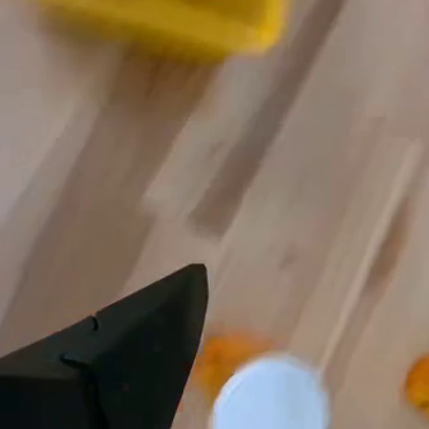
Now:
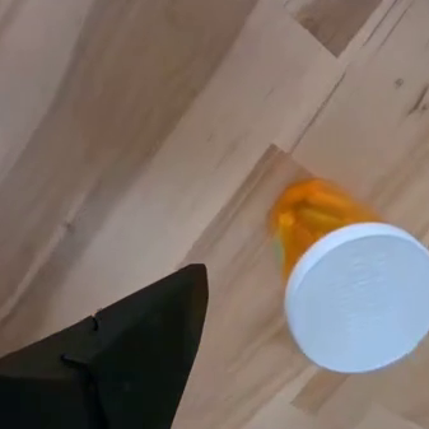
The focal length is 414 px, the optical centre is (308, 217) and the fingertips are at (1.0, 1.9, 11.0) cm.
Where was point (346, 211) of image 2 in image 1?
[254, 352]
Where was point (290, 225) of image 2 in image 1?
[213, 375]
